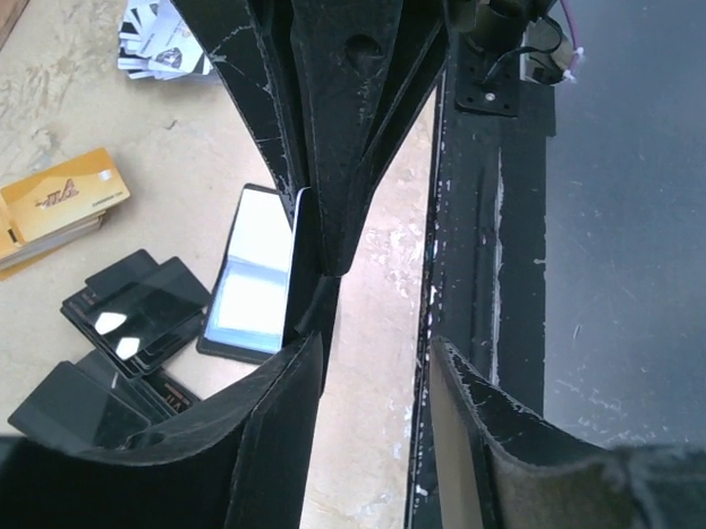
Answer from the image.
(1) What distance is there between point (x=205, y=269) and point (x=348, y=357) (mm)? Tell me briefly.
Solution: Taking depth into account, point (x=205, y=269) and point (x=348, y=357) are 148 millimeters apart.
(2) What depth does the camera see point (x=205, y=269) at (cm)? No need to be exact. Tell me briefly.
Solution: Point (x=205, y=269) lies at roughly 44 centimeters from the camera.
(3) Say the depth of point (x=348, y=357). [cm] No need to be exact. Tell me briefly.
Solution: Point (x=348, y=357) lies at roughly 43 centimeters from the camera.
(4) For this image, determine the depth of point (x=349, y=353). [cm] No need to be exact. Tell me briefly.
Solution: The camera is separated from point (x=349, y=353) by 43 centimeters.
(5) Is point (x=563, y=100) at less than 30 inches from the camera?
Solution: Yes.
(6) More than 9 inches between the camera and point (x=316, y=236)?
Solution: No.
